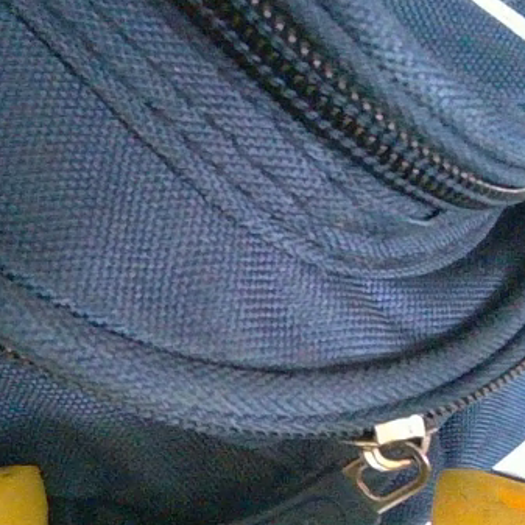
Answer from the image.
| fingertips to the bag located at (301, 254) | 4.2 centimeters. |
